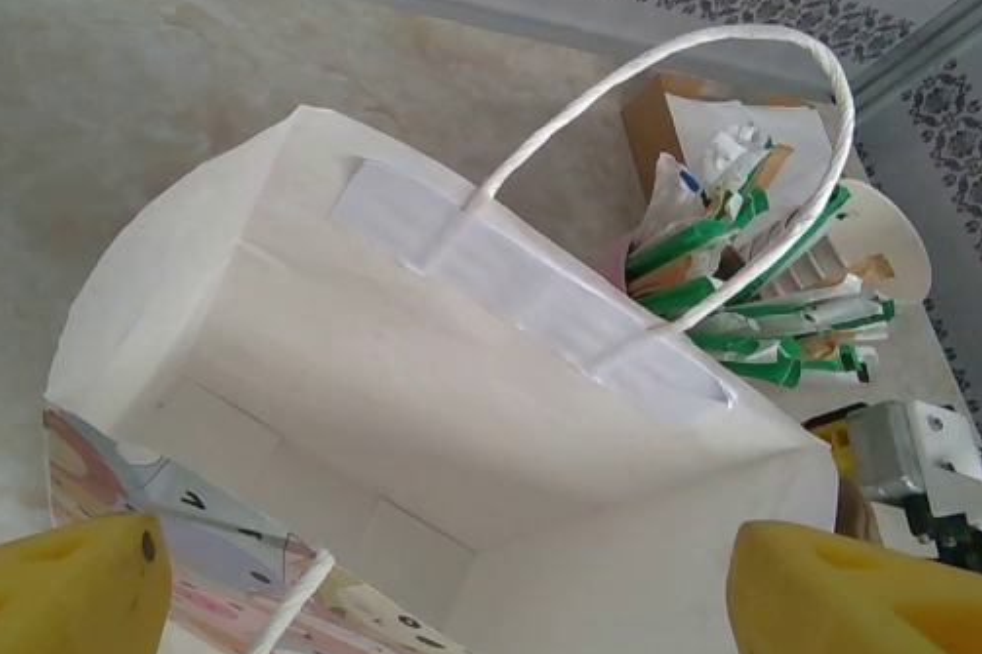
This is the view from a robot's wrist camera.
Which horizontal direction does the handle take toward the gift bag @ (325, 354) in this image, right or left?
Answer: left
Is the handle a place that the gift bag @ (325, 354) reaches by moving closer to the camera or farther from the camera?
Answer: closer
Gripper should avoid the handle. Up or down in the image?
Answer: down
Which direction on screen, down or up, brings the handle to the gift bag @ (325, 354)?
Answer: down
